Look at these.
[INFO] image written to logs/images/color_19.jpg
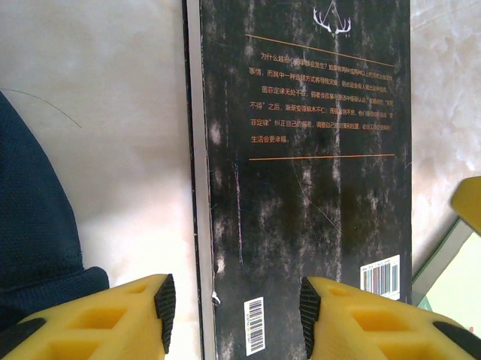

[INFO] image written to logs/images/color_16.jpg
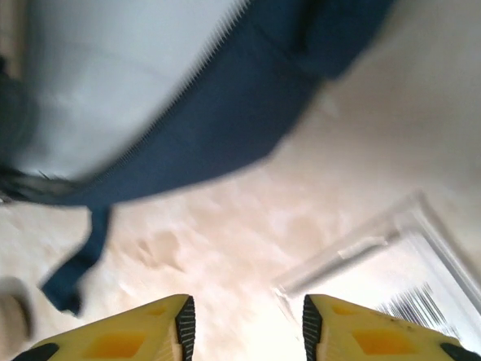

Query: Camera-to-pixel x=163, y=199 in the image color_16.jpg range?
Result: 21.5cm.
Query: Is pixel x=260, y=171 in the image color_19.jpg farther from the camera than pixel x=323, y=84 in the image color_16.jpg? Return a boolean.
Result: False
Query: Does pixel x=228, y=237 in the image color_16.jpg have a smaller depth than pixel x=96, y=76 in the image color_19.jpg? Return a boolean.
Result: False
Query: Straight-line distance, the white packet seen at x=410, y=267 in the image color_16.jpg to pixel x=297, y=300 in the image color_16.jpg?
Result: 5.9cm.
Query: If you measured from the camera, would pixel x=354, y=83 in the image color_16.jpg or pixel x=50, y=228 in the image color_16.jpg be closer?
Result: Pixel x=354, y=83 in the image color_16.jpg.
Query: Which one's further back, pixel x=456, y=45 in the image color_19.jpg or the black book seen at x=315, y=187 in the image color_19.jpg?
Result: Pixel x=456, y=45 in the image color_19.jpg.
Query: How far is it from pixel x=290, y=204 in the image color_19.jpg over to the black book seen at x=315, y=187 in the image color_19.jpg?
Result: 1.8cm.
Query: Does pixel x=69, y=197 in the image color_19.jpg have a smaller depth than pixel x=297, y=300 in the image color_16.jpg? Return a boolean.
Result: True
